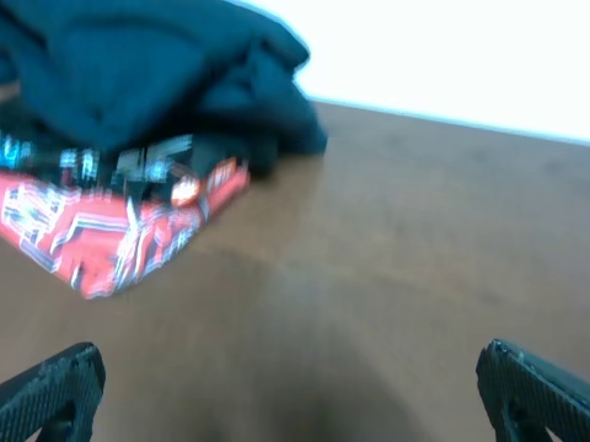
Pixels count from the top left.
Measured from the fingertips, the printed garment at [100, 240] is 249 millimetres away.
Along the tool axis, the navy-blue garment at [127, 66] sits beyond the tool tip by 205 millimetres.
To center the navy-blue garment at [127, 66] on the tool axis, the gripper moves 107 millimetres to the left and 49 millimetres up.
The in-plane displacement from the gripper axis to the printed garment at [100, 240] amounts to 144 millimetres to the left and 71 millimetres down.
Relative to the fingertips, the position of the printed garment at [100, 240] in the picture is higher.
